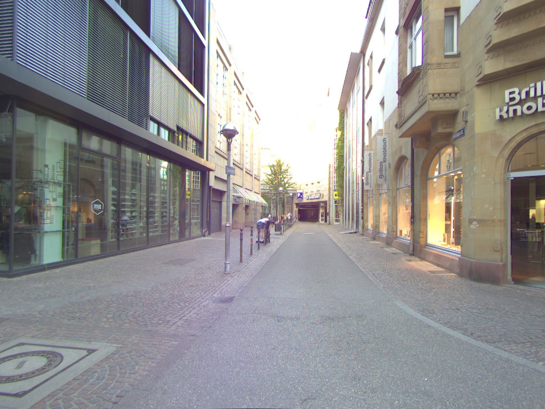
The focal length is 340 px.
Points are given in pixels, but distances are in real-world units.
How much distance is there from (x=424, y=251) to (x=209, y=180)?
14.3 m

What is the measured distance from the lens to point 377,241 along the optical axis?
16.2m

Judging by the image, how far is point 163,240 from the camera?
14406mm

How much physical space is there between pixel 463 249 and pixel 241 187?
944 inches

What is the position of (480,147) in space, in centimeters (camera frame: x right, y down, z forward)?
(450, -118, 755)

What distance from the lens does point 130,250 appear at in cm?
1169

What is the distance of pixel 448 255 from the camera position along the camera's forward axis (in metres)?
8.96

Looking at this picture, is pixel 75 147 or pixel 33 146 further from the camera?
pixel 75 147

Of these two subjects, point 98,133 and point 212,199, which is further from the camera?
point 212,199

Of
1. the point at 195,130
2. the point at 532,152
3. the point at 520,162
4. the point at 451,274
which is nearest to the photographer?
the point at 451,274

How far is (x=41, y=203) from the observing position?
835cm

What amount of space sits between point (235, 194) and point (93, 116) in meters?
23.0

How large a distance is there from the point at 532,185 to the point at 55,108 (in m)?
21.2

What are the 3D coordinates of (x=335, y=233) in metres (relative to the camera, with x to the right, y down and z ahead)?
(4.01, 1.82, 21.69)

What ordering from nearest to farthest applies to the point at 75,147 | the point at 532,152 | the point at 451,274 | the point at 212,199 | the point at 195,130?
1. the point at 451,274
2. the point at 75,147
3. the point at 532,152
4. the point at 195,130
5. the point at 212,199

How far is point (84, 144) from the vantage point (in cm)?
1017

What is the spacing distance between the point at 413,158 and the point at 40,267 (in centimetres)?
1161

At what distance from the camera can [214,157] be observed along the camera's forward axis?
22960mm

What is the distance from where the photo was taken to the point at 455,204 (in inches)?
392

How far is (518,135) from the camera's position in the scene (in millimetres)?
7095

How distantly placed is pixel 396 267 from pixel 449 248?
155 cm

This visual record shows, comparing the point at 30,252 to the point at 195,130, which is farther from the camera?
the point at 195,130

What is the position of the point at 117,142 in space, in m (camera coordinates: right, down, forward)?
(-5.20, -1.98, 10.97)
